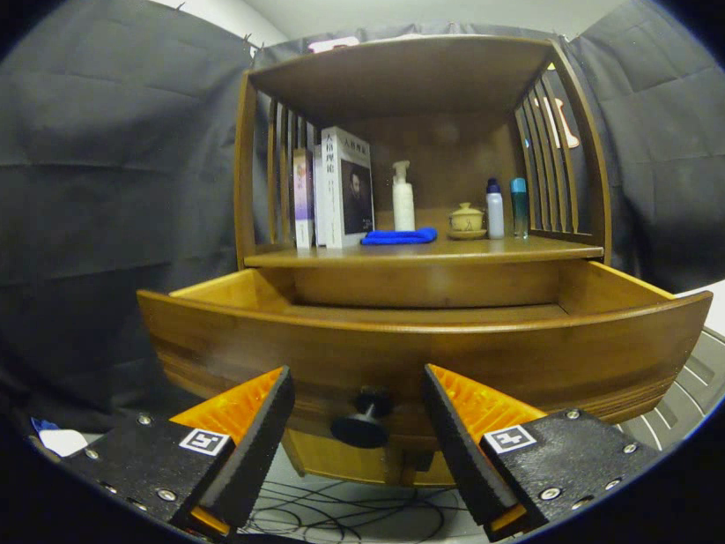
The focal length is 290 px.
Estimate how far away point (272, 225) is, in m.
0.511
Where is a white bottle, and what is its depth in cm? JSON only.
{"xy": [403, 199], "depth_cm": 58.0}
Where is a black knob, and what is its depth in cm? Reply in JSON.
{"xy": [360, 424], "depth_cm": 16.3}
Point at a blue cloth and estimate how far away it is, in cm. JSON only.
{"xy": [398, 235], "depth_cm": 54.2}
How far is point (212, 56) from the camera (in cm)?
96.3
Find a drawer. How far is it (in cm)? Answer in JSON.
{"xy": [417, 344], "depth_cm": 16.5}
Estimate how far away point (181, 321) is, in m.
0.236
